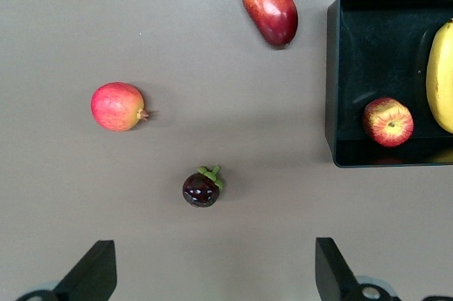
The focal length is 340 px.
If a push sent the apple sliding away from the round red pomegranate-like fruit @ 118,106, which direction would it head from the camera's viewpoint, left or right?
Right.
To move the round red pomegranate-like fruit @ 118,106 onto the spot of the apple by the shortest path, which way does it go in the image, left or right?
Right.
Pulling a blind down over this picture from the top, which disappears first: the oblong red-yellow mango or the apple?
The oblong red-yellow mango.
